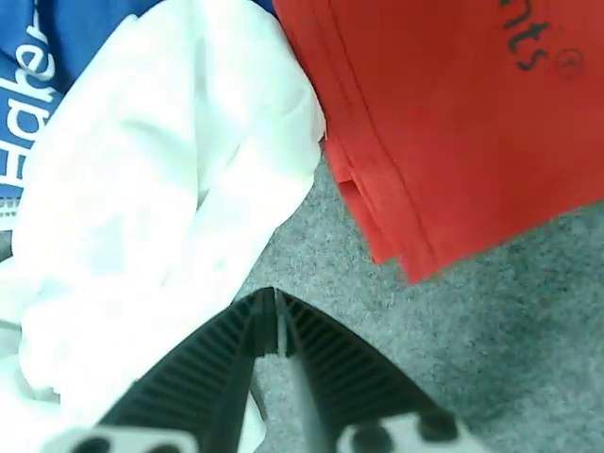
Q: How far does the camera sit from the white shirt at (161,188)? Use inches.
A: 5.8
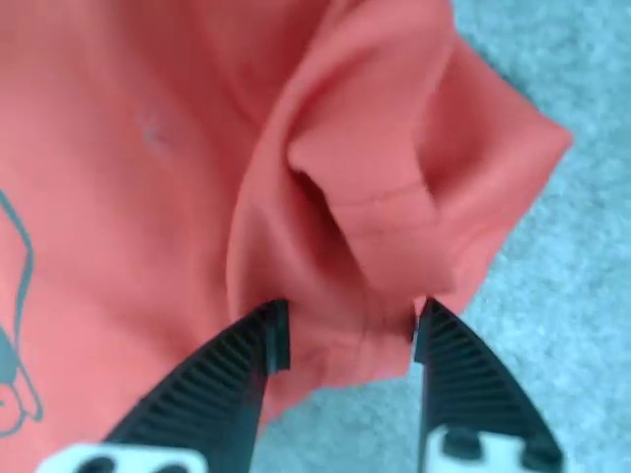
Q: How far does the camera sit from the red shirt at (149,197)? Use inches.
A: 5.0
